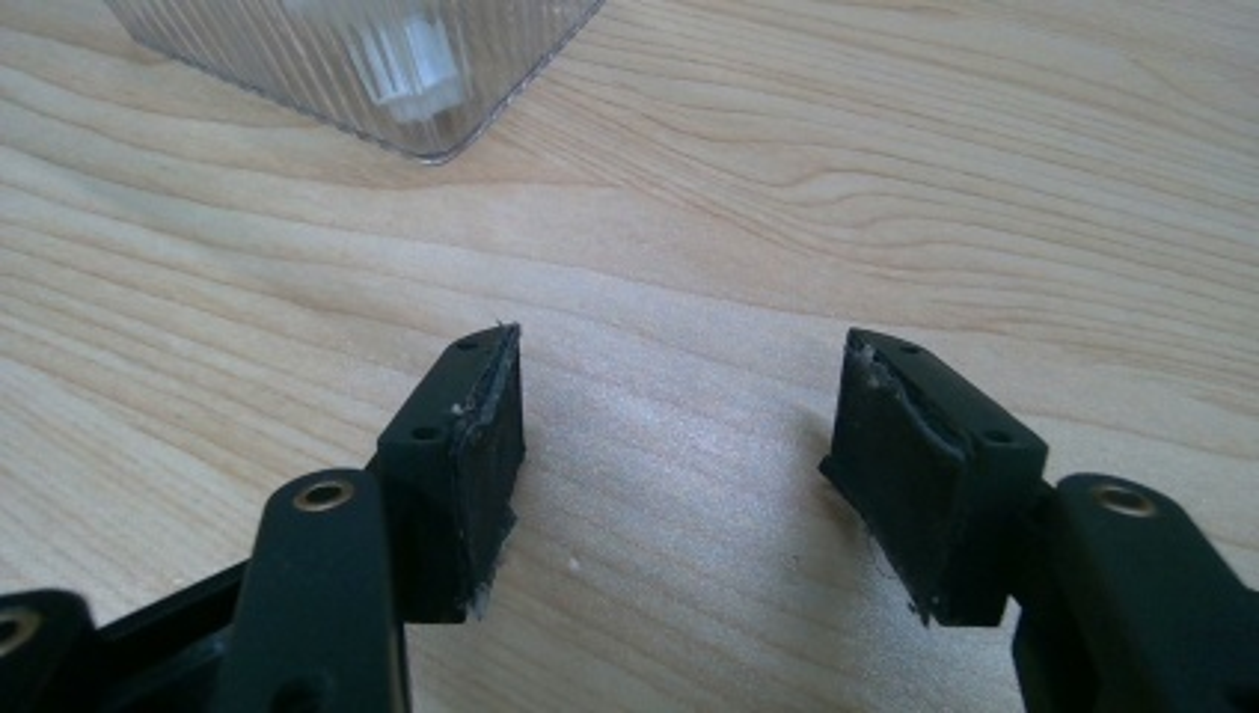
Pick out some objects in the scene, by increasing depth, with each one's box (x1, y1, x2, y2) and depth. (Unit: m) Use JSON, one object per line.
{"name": "white object", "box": [285, 0, 463, 122], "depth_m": 0.120}
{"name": "clear plastic container", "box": [107, 0, 603, 163], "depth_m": 0.123}

